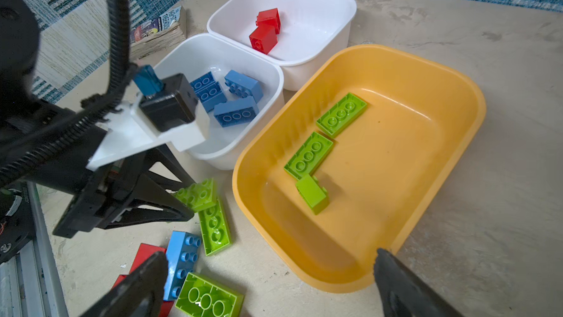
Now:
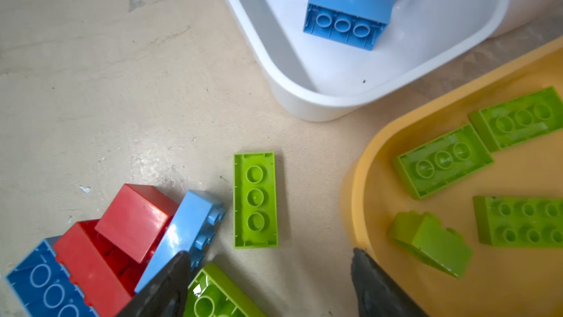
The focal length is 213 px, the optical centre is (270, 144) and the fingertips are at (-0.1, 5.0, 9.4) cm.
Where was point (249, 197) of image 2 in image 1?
[210, 224]
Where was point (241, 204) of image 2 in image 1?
[207, 230]
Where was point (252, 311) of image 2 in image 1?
[222, 286]
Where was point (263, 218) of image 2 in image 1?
[219, 232]
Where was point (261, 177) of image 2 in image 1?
[214, 210]
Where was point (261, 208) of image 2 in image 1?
[217, 227]
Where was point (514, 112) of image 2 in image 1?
[334, 113]
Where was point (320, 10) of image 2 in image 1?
[223, 115]
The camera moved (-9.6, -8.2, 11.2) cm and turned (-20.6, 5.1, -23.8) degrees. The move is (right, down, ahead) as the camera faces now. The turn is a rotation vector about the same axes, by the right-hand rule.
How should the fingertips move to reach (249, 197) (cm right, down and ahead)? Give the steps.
Match in image 1: (210, 224)
Lens distortion: small
With the camera's turn undone = (210, 224) rotated by (20.6, -5.1, 23.8) degrees = (181, 113)
Parallax in y = 113 − 197 = -84 px
Pixels from centre = 113 − 144 = -31 px
Depth = (focal length × move down − pixels from centre × move ahead) ÷ parallax = (213 × (-8.2) − (-31) × 11.2) ÷ (-84) = (-1746.6 − (-347.2)) ÷ (-84) = -1399.4 ÷ (-84) = 16.7 cm
Right of the camera ≈ -1.7 cm
Down from the camera ≈ 3.9 cm
From the fingertips = (right, down, depth) − fingertips = (-1.7, 3.9, 16.7) − (-0.1, 5.0, 9.4) = (-1.6, -1.1, 7.3) cm
If I closed now, would that point be between the fingertips? no
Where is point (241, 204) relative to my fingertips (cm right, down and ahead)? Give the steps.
Match in image 1: (207, 230)
Lens distortion: small
With the camera's turn undone = (207, 230) rotated by (20.6, -5.1, 23.8) degrees = (176, 117)
Parallax in y = 117 − 204 = -87 px
Pixels from centre = 117 − 144 = -27 px
Depth = (focal length × move down − pixels from centre × move ahead) ÷ parallax = (213 × (-8.2) − (-27) × 11.2) ÷ (-87) = (-1746.6 − (-302.4)) ÷ (-87) = -1444.2 ÷ (-87) = 16.6 cm
Right of the camera ≈ -2.3 cm
Down from the camera ≈ 4.4 cm
From the fingertips = (right, down, depth) − fingertips = (-2.3, 4.4, 16.6) − (-0.1, 5.0, 9.4) = (-2.2, -0.6, 7.2) cm
If I closed now, would that point be between the fingertips? no
